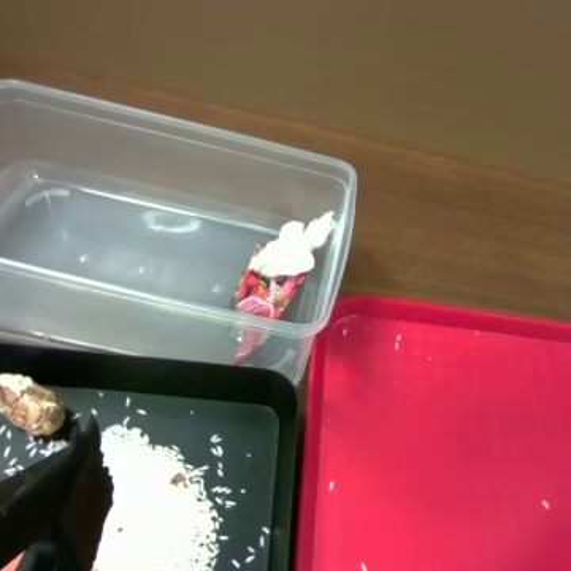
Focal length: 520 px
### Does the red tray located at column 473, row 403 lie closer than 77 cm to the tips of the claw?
Yes.

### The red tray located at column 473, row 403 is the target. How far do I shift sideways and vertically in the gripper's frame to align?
Right: 10.0 cm, then down: 21.0 cm.

